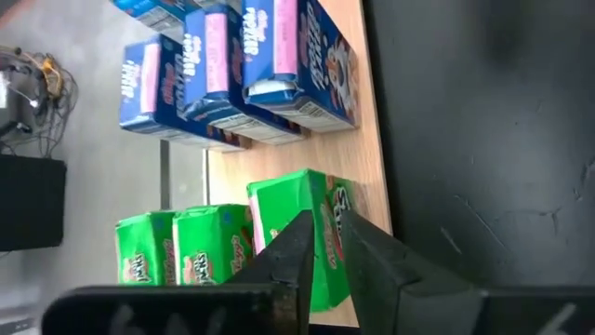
What distance separates the spot at pixel x=90, y=136 from the camera (centimeters)?
~199 centimetres.

How far does the camera sit from the spot at pixel x=284, y=167 (centimeters)?
~30 centimetres.

how far away is the spot at pixel x=300, y=178 from the camera in this shot
In centimeters, please.
~16 centimetres.

Tell me which of the spot at pixel x=404, y=269 and the spot at pixel x=403, y=210 sits nearer to the lens.
The spot at pixel x=404, y=269.

Measure the spot at pixel x=403, y=210 to the spot at pixel x=300, y=178, straight line. In centimeters, please.
~17 centimetres.

what depth is the spot at pixel x=268, y=144 at
In centimeters, please.
~31 centimetres.

camera to the spot at pixel x=211, y=191 distance pls
In centimeters, please.
~34 centimetres.

Let me check the distance from the spot at pixel x=404, y=269 to the spot at pixel x=284, y=167. In centimeters, please.
~24 centimetres.

